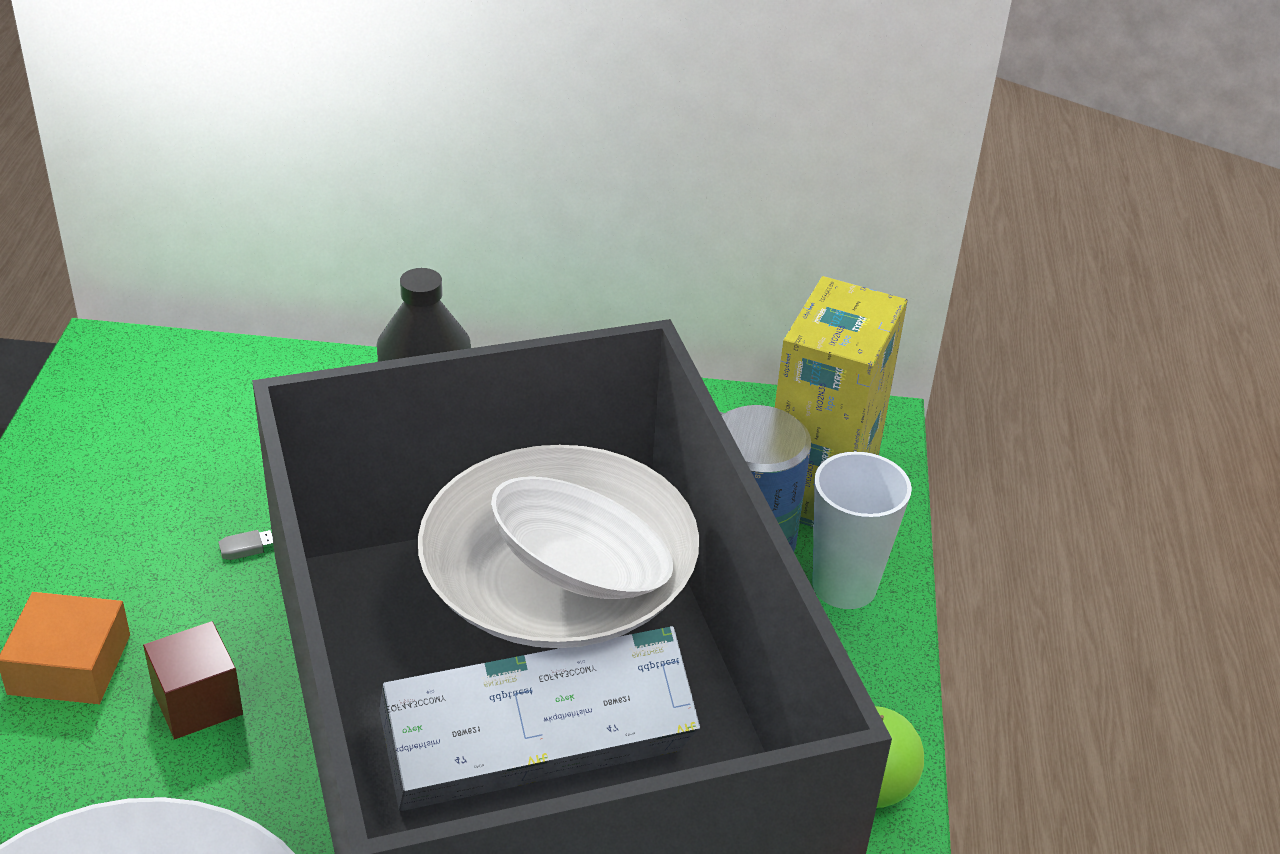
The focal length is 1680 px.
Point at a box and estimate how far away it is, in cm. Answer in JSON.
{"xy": [64, 648], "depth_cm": 112.8}
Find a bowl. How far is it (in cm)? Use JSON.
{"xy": [511, 588], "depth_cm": 113.7}
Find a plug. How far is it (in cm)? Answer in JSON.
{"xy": [245, 544], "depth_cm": 124.9}
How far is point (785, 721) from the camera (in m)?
1.079
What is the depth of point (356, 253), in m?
1.434
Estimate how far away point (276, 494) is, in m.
1.058
